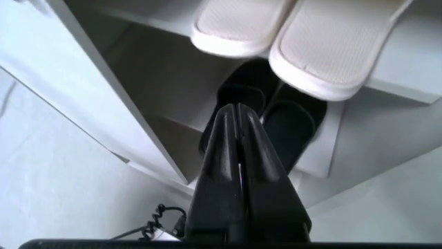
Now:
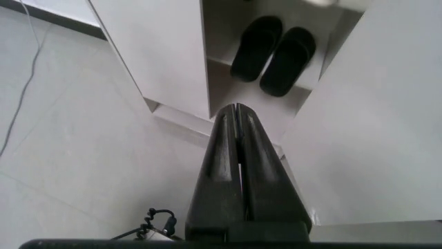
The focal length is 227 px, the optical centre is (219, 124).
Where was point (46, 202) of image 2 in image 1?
out of view
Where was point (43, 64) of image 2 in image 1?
[22, 91]
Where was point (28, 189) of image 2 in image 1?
out of view
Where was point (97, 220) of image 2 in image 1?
out of view
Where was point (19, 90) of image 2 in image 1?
out of view
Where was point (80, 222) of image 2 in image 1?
out of view
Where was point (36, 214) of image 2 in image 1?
out of view
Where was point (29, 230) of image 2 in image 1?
out of view
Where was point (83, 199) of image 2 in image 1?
out of view
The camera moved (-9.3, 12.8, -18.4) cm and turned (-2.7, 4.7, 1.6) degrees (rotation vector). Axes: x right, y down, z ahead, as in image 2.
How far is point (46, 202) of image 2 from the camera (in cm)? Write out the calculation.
In image 1: out of view, so can't triangulate
Depth ≈ 84.6 cm
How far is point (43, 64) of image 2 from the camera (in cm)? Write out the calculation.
In image 1: (22, 91)
Lens distortion: small
Corrected for the turn = (22, 91) rotated by (2.7, -4.7, -1.6) degrees = (-16, 83)
Parallax in x = -16 - 43 = -59 px
Pixels from centre = -16 - 219 = -235 px
Depth = (focal length × move right - pixels from centre × move ahead) / parallax = (227 × (-9.3) - (-235) × (-18.4)) / (-59) = (-2111.1 - 4324) / (-59) = -6435.1 / (-59) = 109.1 cm
